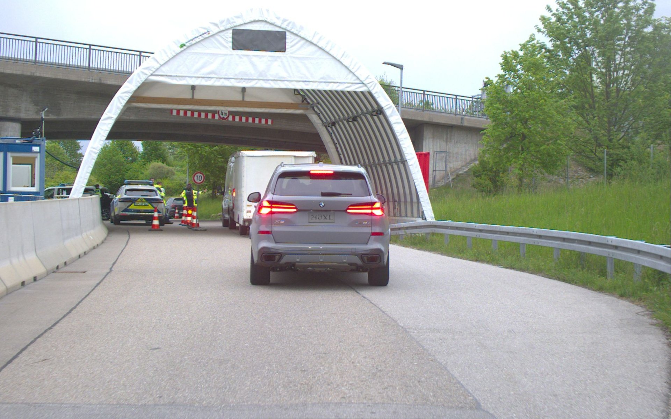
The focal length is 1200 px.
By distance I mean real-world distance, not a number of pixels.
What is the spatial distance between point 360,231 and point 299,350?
5.36m

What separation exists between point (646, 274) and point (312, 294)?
4.49 meters

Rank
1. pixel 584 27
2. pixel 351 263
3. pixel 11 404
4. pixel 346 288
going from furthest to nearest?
pixel 584 27 → pixel 346 288 → pixel 351 263 → pixel 11 404

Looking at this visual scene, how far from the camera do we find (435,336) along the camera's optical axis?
39.1 feet

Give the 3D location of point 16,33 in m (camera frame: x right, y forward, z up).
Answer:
(-13.15, 49.71, 7.10)

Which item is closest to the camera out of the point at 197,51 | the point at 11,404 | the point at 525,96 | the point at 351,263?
the point at 11,404

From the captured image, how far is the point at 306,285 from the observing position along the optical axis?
17.6 metres

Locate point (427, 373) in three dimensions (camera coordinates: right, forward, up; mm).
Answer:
(765, 9656, -1351)

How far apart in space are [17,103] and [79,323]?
135ft

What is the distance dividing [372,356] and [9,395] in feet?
10.9

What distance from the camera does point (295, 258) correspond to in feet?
52.2

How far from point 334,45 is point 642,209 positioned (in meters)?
13.1

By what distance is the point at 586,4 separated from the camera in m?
51.8

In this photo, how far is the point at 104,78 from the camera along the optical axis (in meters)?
51.9

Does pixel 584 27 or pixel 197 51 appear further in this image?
pixel 584 27

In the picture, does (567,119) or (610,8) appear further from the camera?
(610,8)

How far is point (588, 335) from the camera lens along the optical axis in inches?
473

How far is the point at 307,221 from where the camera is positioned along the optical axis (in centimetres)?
1600

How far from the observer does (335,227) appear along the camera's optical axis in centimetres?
1596

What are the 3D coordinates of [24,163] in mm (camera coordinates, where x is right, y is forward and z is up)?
(-9685, 37619, 1296)

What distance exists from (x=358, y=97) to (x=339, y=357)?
3018cm

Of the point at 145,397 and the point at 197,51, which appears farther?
the point at 197,51

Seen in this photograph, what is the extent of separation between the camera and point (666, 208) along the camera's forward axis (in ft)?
76.3
